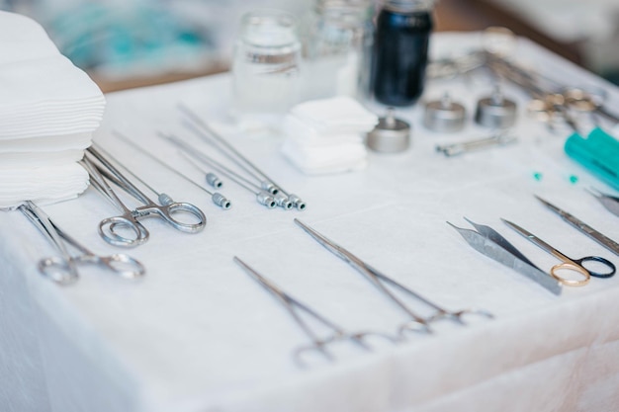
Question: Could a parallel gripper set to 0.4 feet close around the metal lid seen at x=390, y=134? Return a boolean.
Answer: True

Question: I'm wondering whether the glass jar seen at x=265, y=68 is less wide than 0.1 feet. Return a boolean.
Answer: False

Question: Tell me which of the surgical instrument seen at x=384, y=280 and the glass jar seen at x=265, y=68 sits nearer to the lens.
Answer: surgical instrument

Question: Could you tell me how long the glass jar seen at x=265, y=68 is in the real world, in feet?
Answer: 0.4

